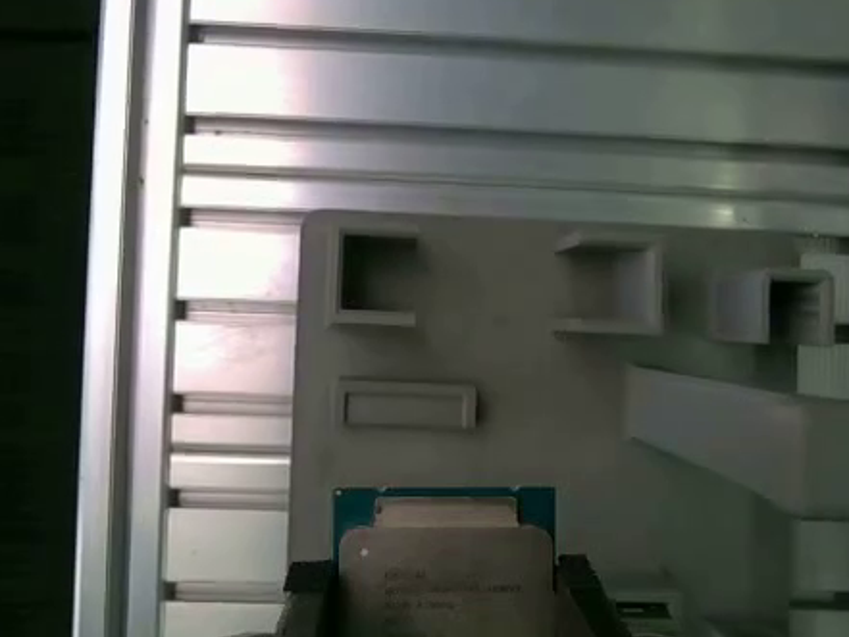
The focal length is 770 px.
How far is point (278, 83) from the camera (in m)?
0.331
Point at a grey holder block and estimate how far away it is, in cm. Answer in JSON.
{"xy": [761, 306], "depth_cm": 29.2}
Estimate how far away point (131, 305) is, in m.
0.328
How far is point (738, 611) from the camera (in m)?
0.329
